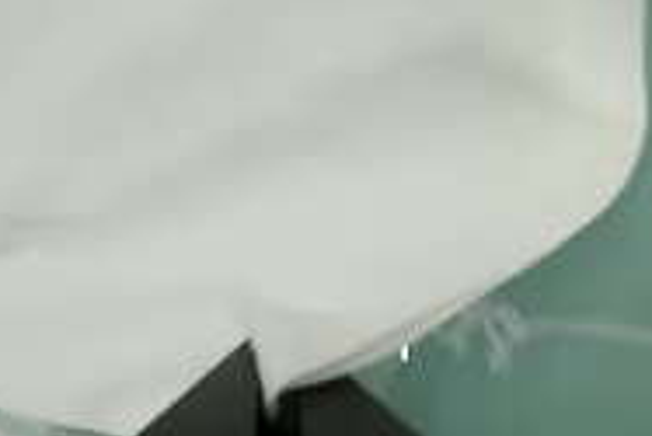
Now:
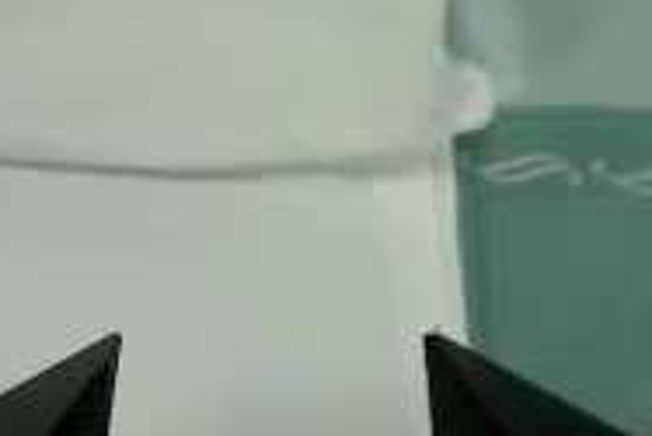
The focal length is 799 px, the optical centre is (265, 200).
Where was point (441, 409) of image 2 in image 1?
on the gripper
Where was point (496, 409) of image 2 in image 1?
on the gripper
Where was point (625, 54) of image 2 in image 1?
out of view
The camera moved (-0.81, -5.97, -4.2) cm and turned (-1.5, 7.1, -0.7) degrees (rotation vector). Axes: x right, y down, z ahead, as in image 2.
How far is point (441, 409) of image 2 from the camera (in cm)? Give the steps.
Match in image 1: it moves with the camera, so can't triangulate
Estimated depth ≈ 18.4 cm
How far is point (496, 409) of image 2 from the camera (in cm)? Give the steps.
Match in image 1: it moves with the camera, so can't triangulate
Estimated depth ≈ 15.1 cm
